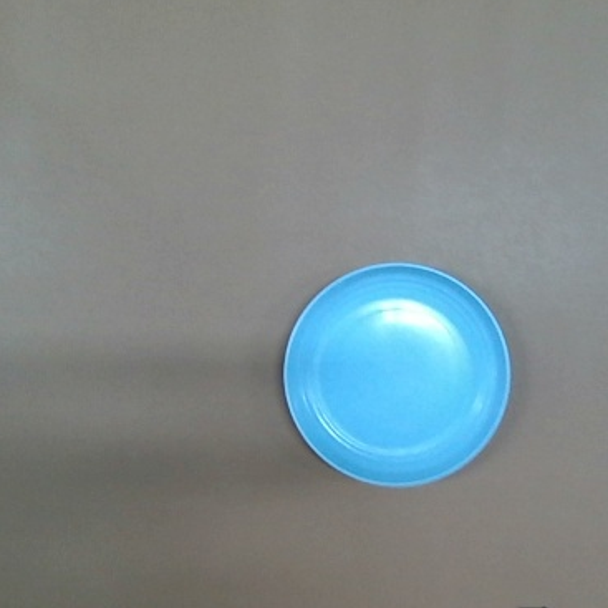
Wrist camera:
Set the gripper width for the blue plate: how wide is it in inches? Round it. Reply in plain English.
Best guess: 8 inches.

From where this photo was taken, how far away is the blue plate in inches? Round it. Reply in plain English.
Somewhere near 23 inches.

